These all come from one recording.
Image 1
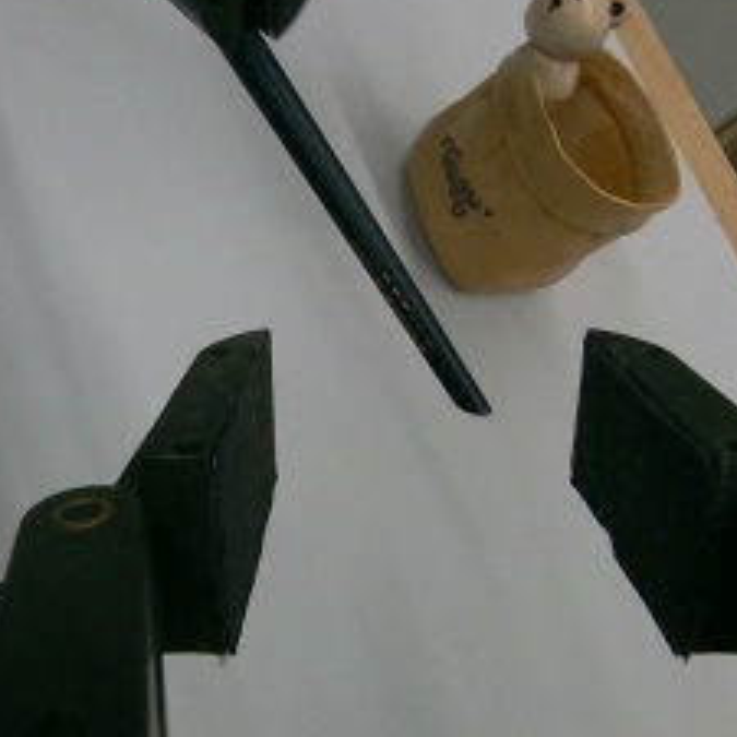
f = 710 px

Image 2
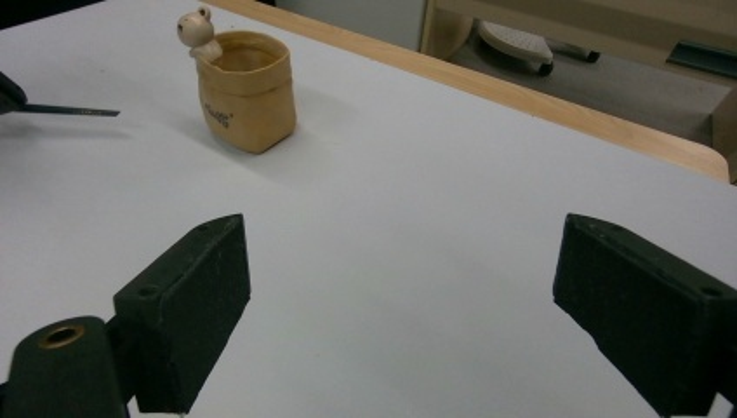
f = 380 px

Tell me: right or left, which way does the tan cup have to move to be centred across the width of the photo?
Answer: right
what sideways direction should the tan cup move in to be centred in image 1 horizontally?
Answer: left
